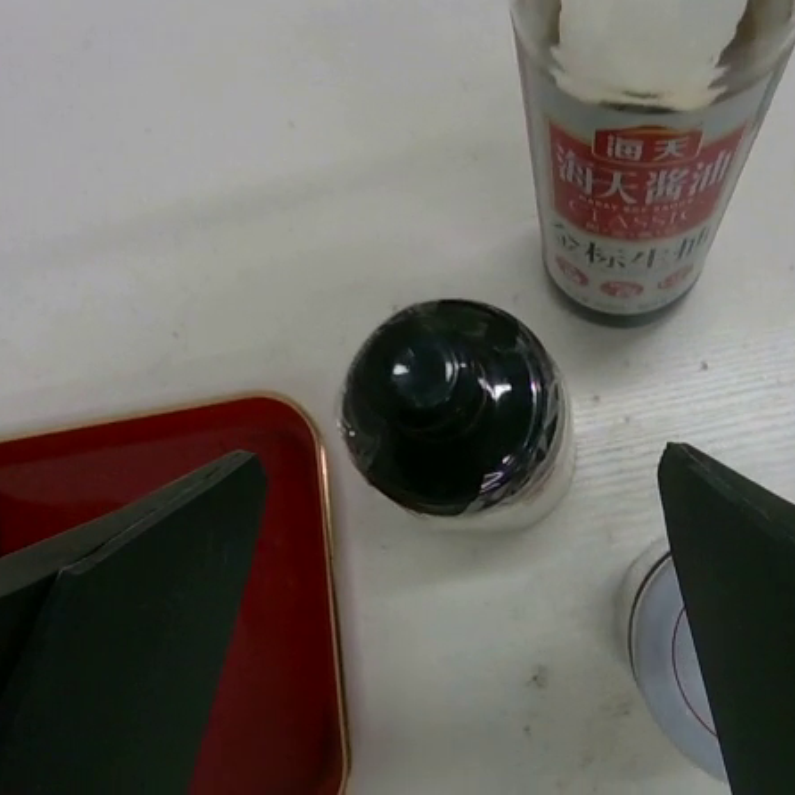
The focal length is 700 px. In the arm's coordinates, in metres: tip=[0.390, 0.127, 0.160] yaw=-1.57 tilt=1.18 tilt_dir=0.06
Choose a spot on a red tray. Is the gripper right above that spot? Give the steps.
Red tray: at (275, 733)
Going straight down, the gripper lands at: (475, 478)
Offset right in the image ≈ -0.100 m
Offset up in the image ≈ -0.077 m
Image right, in the arm's axes = (cos(yaw), sin(yaw)) = (cos(-1.57), sin(-1.57)) = (0.001, -1.000)
Image up, in the arm's axes = (-sin(yaw), cos(yaw)) = (1.000, 0.001)
Move = offset right * image right + offset up * image up = -0.100 * (0.001, -1.000) + (-0.077) * (1.000, 0.001) = (-0.077, 0.100) m
New position = tip + move = (0.390, 0.127) + (-0.077, 0.100) = (0.313, 0.227) m
Distance to move = sqrt((-0.077)^2 + 0.100^2) = 0.126 m
Lined up (within 0.02 m)? 0.126 >= 0.02, so no
